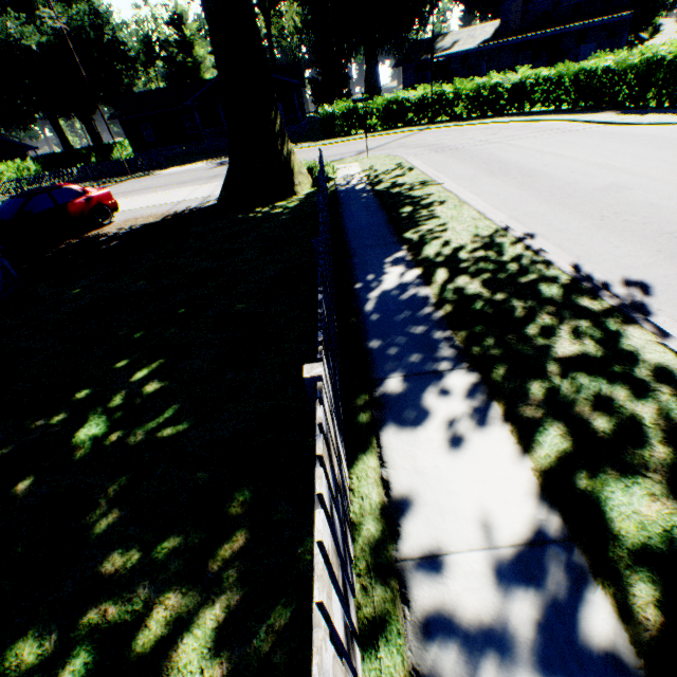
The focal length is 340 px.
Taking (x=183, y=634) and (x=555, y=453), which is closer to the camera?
(x=183, y=634)

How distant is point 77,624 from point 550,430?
3850mm

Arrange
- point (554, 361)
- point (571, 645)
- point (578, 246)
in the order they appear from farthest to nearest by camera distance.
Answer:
point (578, 246) > point (554, 361) > point (571, 645)

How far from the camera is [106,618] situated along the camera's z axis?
234cm

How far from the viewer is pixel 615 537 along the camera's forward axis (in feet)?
7.18

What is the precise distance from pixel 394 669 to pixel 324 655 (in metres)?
1.20

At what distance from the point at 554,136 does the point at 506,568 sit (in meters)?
17.5

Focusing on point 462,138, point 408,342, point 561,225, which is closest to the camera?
point 408,342

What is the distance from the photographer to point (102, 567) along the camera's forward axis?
2.63 meters

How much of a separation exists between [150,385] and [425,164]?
1334 cm

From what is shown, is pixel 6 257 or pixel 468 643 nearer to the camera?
pixel 468 643

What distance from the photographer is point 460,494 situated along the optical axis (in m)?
2.57

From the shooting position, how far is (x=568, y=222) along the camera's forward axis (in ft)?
22.0

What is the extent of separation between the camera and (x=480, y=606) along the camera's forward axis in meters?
2.02

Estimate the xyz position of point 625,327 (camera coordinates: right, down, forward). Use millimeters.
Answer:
(3230, -125, 3807)

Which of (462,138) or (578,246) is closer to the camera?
(578,246)

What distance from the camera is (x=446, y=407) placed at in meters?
3.27

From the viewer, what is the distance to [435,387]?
11.5 feet

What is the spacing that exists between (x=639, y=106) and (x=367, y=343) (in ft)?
75.1

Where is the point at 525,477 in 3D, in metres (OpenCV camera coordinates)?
(1.44, 1.07, 2.60)

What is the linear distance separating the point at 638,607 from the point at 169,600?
9.60 feet

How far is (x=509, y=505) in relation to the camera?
246 centimetres

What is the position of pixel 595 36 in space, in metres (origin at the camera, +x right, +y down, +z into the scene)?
(22.17, -26.10, 29.25)
